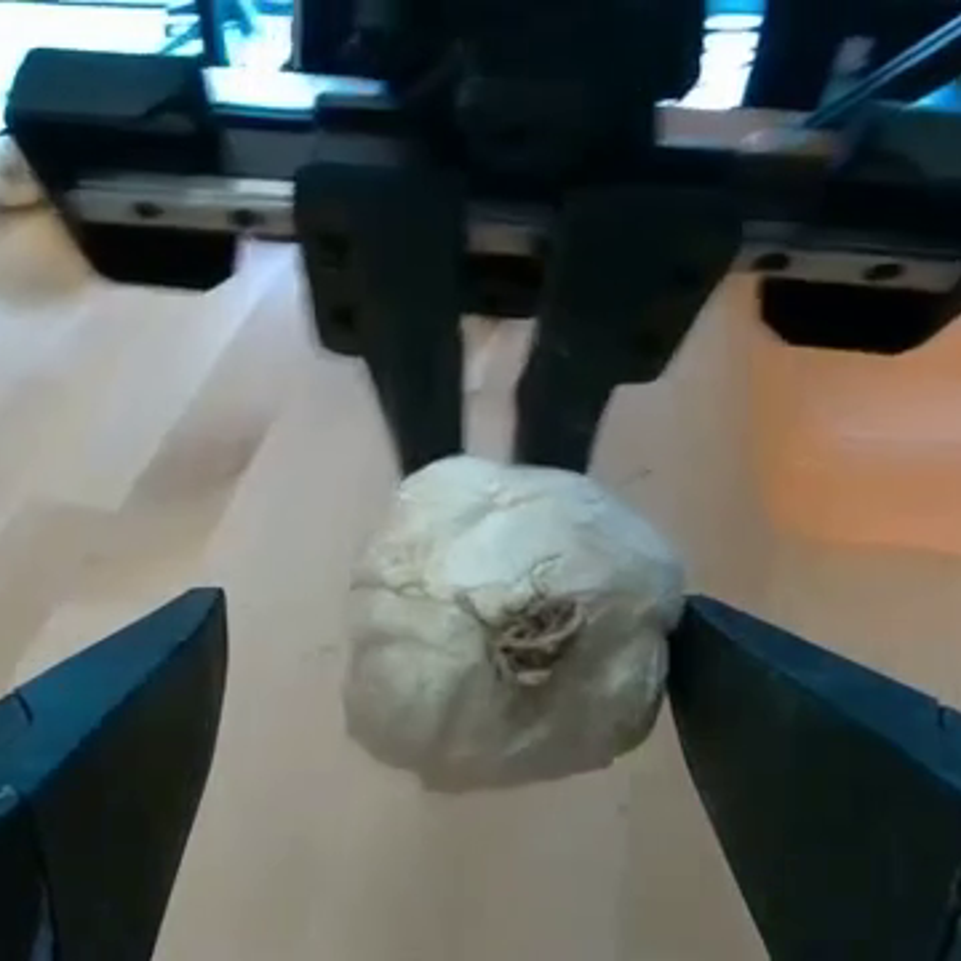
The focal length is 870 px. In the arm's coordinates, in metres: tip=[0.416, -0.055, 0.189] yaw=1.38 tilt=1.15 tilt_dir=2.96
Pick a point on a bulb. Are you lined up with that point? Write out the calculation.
Bulb: at (513, 655)
Where the gripper would land if lowered straight down: (445, 639)
Gap right in the picture ≈ 0.006 m
Gap up in the picture ≈ -0.014 m
Picture right, in the arm's axes = (cos(yaw), sin(yaw)) = (cos(1.38), sin(1.38)) = (0.190, 0.982)
Picture up, in the arm's axes = (-sin(yaw), cos(yaw)) = (-0.982, 0.190)
Move = gap right · picture right + gap up · picture up = 0.006 · (0.190, 0.982) + (-0.014) · (-0.982, 0.190) = (0.015, 0.003) m
Goal = tip + move = (0.416, -0.055) + (0.015, 0.003) = (0.431, -0.052) m
Distance to move = √(0.015² + 0.003²) = 0.015 m
Lined up (within 0.02 m)? 0.015 < 0.02, so yes
